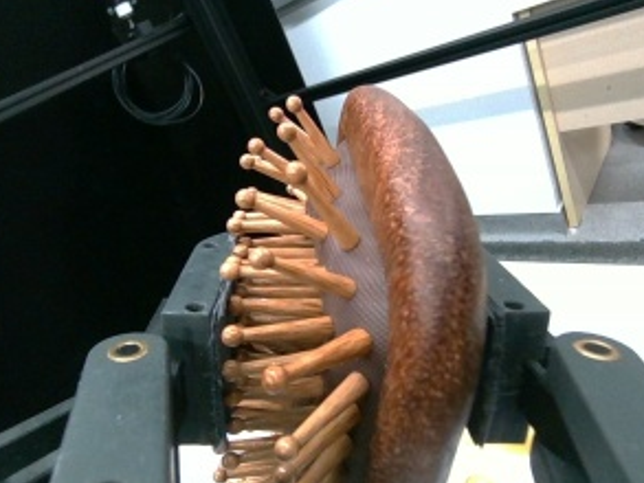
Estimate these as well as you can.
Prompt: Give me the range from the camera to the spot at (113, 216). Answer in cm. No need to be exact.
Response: 132 cm

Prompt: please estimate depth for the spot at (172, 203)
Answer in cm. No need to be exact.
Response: 145 cm

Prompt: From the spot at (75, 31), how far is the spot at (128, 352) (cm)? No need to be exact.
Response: 144 cm

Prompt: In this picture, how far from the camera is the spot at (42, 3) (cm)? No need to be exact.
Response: 117 cm

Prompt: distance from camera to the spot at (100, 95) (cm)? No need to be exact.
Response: 129 cm

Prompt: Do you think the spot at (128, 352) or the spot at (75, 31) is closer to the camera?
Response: The spot at (128, 352)

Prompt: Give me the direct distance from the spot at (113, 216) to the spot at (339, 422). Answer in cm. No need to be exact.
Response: 138 cm

